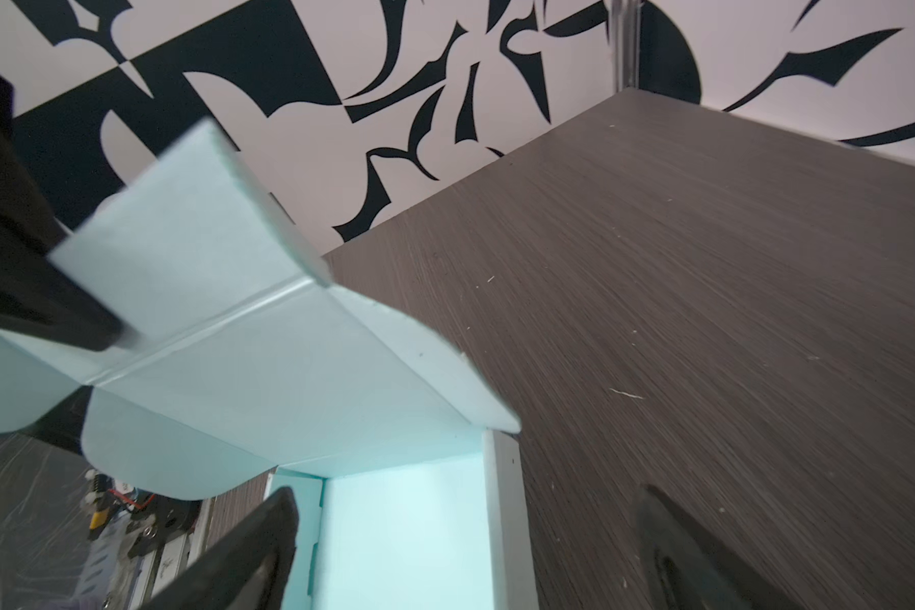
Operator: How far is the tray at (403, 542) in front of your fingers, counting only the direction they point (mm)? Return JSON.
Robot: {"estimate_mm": 71}
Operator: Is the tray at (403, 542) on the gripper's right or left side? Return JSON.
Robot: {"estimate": "left"}
